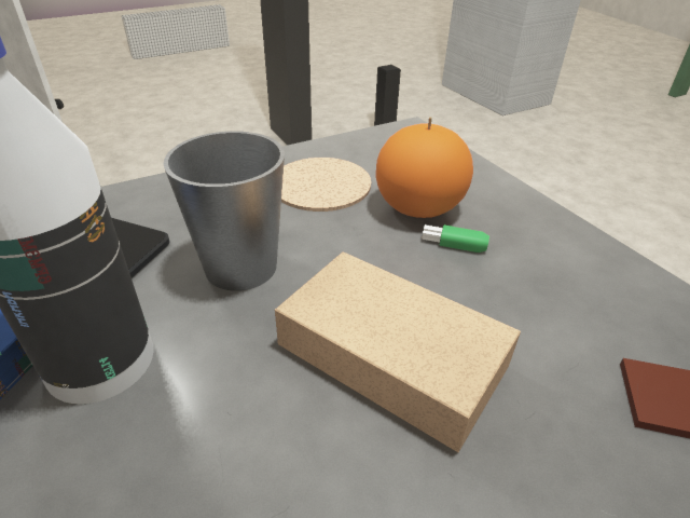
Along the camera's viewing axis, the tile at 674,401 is 29.2 cm out.
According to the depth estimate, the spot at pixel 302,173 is 50.1 cm from the camera.
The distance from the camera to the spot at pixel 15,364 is 29.4 cm.
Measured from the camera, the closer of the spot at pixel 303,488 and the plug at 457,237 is the spot at pixel 303,488.
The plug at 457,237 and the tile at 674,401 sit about 17.9 cm from each other.
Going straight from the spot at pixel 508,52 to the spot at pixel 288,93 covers 104.3 cm.
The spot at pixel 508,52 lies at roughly 224.9 cm from the camera.
